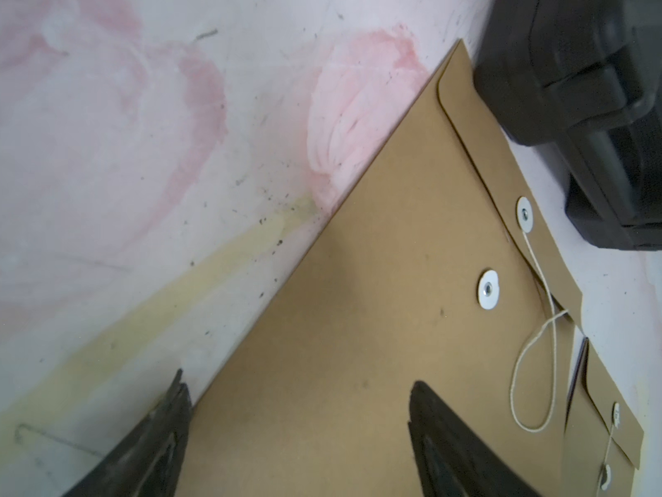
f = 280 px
Estimate the distance between the camera and the spot at pixel (24, 163).
Answer: 2.6 inches.
How far do you reckon the spot at pixel (535, 92) is from the spot at pixel (563, 447)?
Answer: 10.5 inches.
Let me check the distance from the spot at pixel (210, 197) to the spot at pixel (24, 163).
Answer: 2.0 inches.
Let me know the depth of the spot at pixel (563, 447).
Answer: 10.3 inches.
